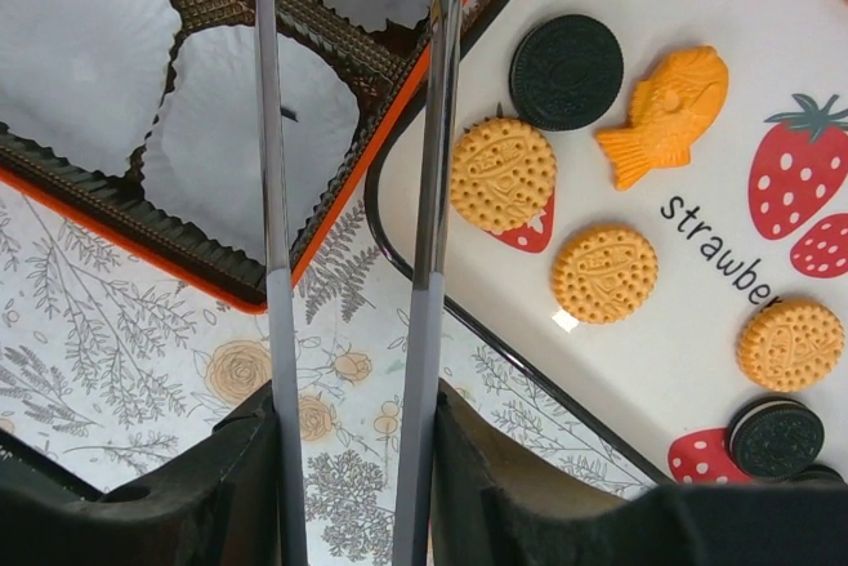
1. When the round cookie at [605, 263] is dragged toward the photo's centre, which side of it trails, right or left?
right
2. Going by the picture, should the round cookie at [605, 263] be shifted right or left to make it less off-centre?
left
